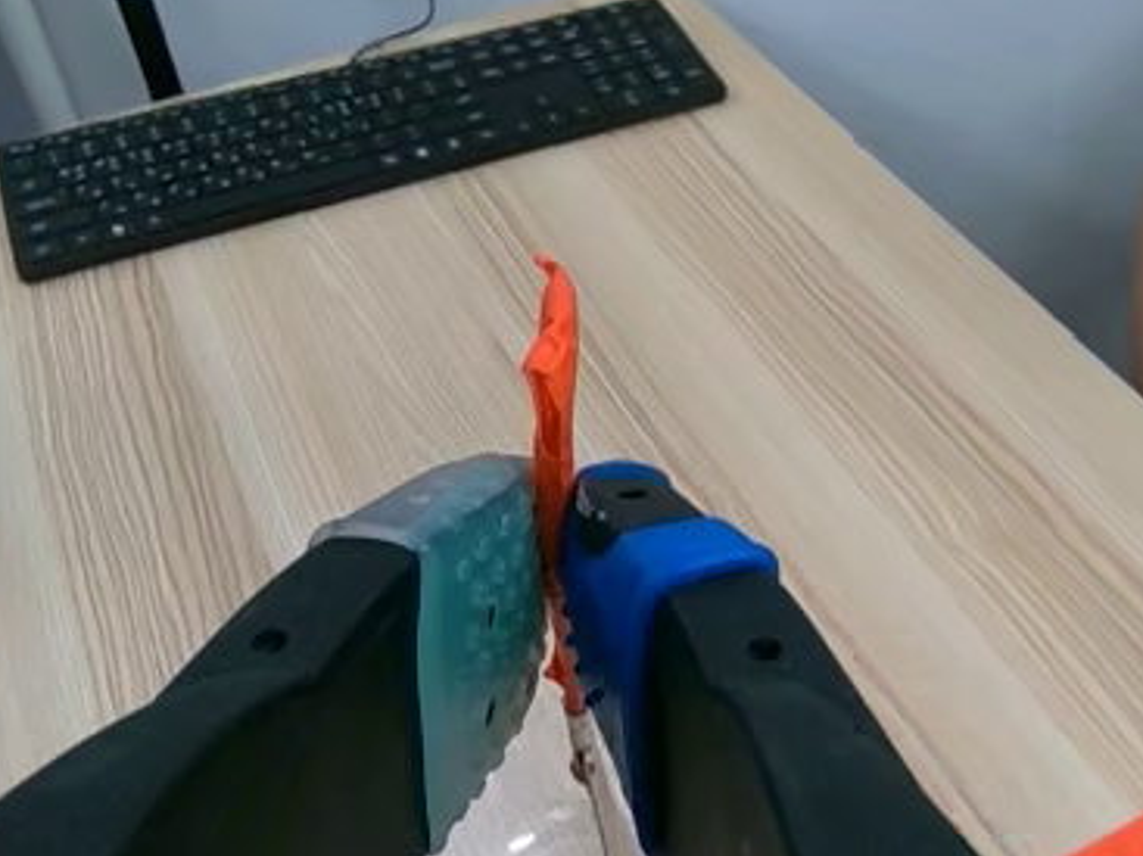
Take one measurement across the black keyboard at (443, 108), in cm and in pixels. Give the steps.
Physical span: about 41.2 cm
Endpoints: (8, 216), (691, 48)
Span in pixels = sqrt((691 - 8)^2 + (216 - 48)^2) = 703 px
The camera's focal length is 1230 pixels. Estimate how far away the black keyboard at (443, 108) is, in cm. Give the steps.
Depth = focal length * physical span / span in pixels = 1230 * 41.2 / 703 = 72.1 cm
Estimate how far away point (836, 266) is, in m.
0.655
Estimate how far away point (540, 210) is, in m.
0.687
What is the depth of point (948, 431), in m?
0.576
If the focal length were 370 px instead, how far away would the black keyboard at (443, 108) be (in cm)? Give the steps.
Depth = focal length * physical span / span in pixels = 370 * 41.2 / 703 = 21.7 cm
